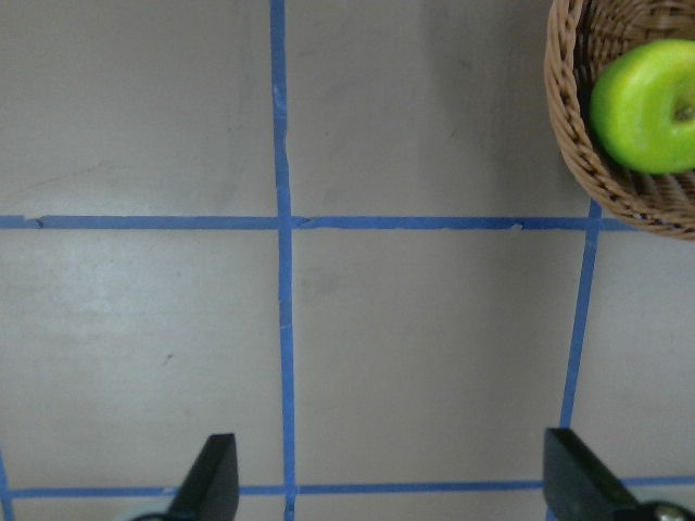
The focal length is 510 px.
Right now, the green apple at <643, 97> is 26.1cm from the gripper tips.
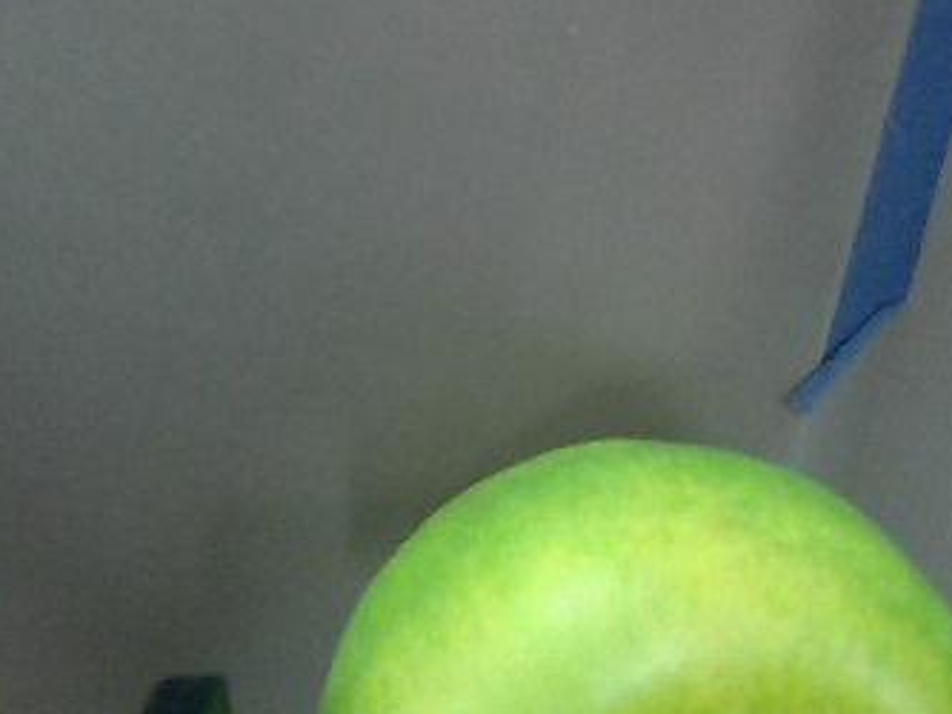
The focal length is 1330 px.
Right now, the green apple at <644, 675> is 3.2cm from the gripper tips.
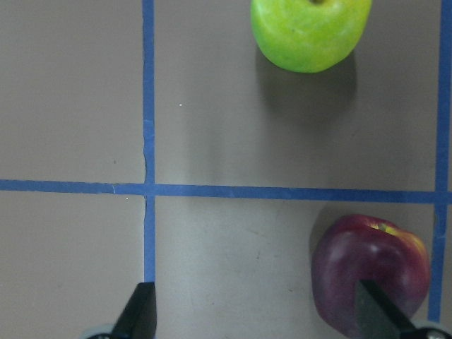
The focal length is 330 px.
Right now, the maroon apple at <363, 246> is 9.3cm from the gripper tips.
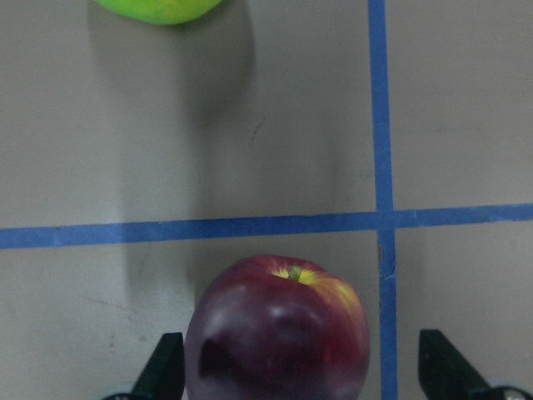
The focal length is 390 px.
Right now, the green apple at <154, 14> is 14.6cm from the gripper tips.
